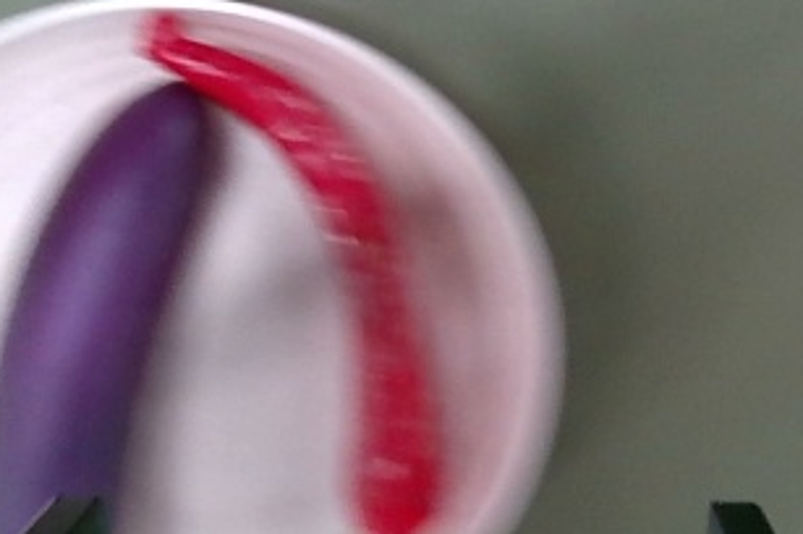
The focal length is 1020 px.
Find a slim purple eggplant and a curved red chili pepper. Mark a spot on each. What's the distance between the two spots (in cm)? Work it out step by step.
Slim purple eggplant: pixel (105, 265), depth: about 25.2 cm
Curved red chili pepper: pixel (396, 462), depth: about 26.9 cm
Difference across the image: about 8.9 cm
Depth difference = 26.9 - 25.2 = 1.7 cm
Distance = sqrt(difference across the image^2 + depth difference^2) = sqrt(8.9^2 + 1.7^2) = 9.1 cm
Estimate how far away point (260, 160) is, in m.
0.275
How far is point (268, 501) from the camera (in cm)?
29.7
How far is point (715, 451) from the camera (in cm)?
31.2
